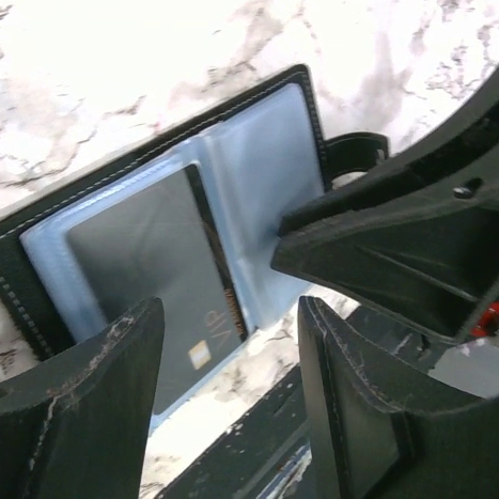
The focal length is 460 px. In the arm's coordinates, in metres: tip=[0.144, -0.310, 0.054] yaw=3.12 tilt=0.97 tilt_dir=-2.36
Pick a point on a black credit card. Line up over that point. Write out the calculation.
Black credit card: at (145, 247)
Where the gripper would land: (171, 284)
Gap right in the picture ≈ -0.009 m
Gap up in the picture ≈ 0.016 m
Picture right, in the arm's axes = (cos(yaw), sin(yaw)) = (cos(3.12), sin(3.12)) = (-1.000, 0.022)
Picture up, in the arm's axes = (-sin(yaw), cos(yaw)) = (-0.022, -1.000)
Move = gap right × picture right + gap up × picture up = -0.009 × (-1.000, 0.022) + 0.016 × (-0.022, -1.000) = (0.009, -0.016) m
New position = tip + move = (0.144, -0.310) + (0.009, -0.016) = (0.153, -0.326) m
Distance to move = √(0.009² + (-0.016)²) = 0.018 m
Already lined up (within 0.02 m)? 0.018 < 0.02, so yes
